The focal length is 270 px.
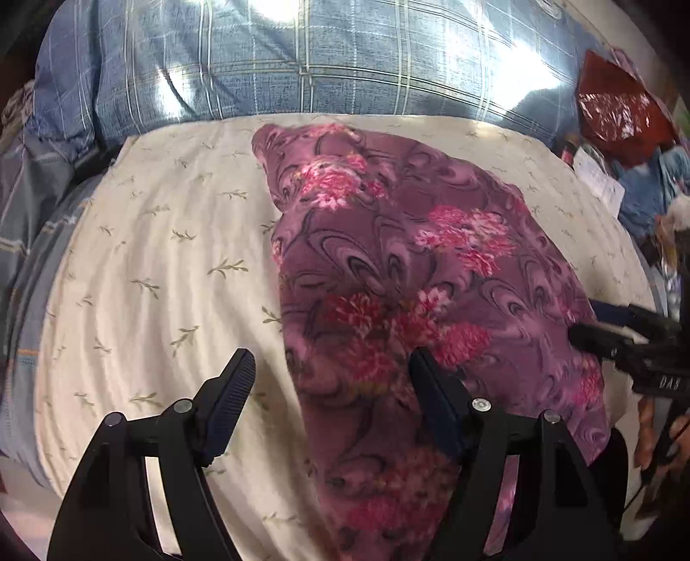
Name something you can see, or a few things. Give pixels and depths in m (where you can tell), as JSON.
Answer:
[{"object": "cream leaf-print sheet", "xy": [164, 268], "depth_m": 0.154}, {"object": "red plastic bag", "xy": [621, 117]}, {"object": "blue plaid pillow", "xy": [328, 56], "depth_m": 0.276}]

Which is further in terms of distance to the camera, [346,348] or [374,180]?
[374,180]

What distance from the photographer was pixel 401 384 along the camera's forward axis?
0.313 feet

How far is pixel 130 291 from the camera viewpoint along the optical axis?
14.2cm

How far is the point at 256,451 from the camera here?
0.339ft

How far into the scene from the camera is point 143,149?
0.241 m

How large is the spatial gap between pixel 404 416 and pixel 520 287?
9.3 centimetres

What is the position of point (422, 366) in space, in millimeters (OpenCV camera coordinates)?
(32, 31, 92)

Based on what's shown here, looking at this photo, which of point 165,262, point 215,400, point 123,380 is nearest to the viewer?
point 215,400

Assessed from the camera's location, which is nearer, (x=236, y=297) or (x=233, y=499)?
(x=233, y=499)

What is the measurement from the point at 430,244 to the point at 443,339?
4.8 centimetres

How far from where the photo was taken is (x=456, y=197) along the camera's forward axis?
14.6 centimetres

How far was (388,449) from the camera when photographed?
0.273 feet

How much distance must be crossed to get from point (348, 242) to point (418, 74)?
38.3cm

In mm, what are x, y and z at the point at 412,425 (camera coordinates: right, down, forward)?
(29, 55, 89)

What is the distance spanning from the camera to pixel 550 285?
122mm

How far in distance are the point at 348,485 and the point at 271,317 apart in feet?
0.308

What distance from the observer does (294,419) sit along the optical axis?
11.5cm
